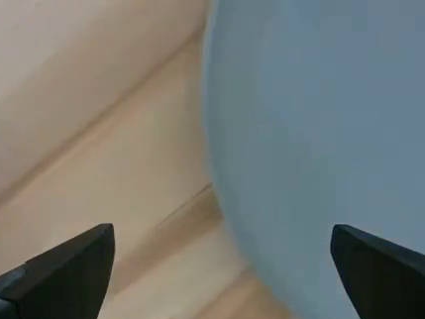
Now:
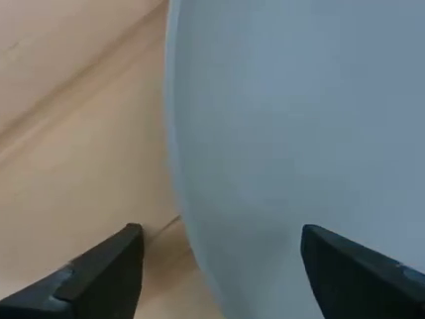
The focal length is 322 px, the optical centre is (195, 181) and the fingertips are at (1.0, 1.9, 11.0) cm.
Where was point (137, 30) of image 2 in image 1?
[182, 50]
